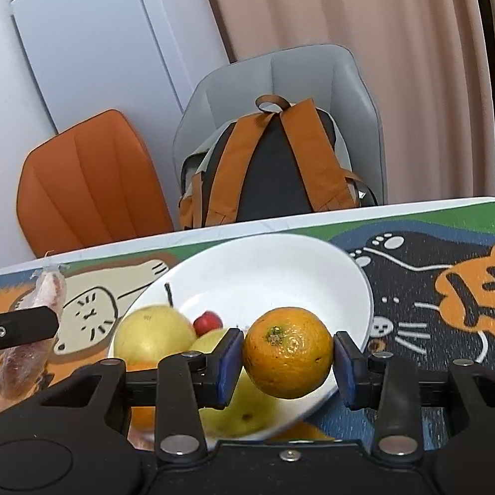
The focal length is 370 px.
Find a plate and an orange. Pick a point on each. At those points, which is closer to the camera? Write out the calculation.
Plate: at (244, 277), depth: about 32.7 cm
Orange: at (288, 345), depth: about 12.2 cm
Depths: 12.2 < 32.7
Answer: orange
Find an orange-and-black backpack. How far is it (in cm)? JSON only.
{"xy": [269, 163], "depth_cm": 65.2}
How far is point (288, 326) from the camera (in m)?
0.127
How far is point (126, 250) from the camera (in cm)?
48.3
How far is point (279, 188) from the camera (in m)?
0.632
